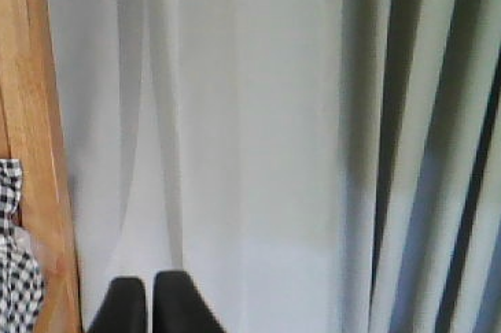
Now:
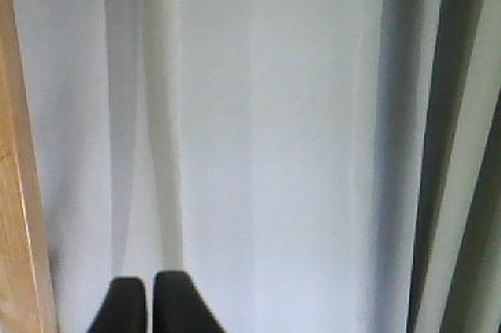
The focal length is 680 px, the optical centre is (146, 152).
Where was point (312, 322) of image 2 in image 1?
[288, 239]
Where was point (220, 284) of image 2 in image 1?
[211, 205]
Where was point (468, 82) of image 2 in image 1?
[419, 36]
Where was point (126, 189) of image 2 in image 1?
[133, 126]
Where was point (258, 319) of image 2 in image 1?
[243, 237]
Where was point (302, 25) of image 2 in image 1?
out of view
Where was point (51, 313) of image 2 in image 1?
[69, 229]
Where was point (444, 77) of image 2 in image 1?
[400, 33]
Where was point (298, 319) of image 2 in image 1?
[277, 237]
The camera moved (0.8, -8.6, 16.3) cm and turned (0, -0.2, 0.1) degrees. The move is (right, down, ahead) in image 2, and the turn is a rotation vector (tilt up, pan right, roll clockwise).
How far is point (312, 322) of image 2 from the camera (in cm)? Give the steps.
Same point in image 1: (288, 239)
Lens distortion: small
With the camera's turn undone = (288, 239) rotated by (0, 0.2, -0.1) degrees = (291, 239)
Parallax in y = 239 - 322 = -83 px
Pixels from centre = 239 - 152 = 87 px
Depth = (focal length * move down - pixels from centre * move ahead) / parallax = (680 * (-8.6) - 87 * 16.3) / (-83) = (-5848 - 1418.1) / (-83) = -7266.1 / (-83) = 87.5 cm
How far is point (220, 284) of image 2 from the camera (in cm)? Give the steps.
Same point in image 1: (211, 205)
Lens distortion: small
With the camera's turn undone = (211, 205) rotated by (0, 0.2, -0.1) degrees = (213, 205)
Parallax in y = 205 - 284 = -79 px
Pixels from centre = 205 - 152 = 53 px
Depth = (focal length * move down - pixels from centre * move ahead) / parallax = (680 * (-8.6) - 53 * 16.3) / (-79) = (-5848 - 863.9) / (-79) = -6711.9 / (-79) = 85.0 cm
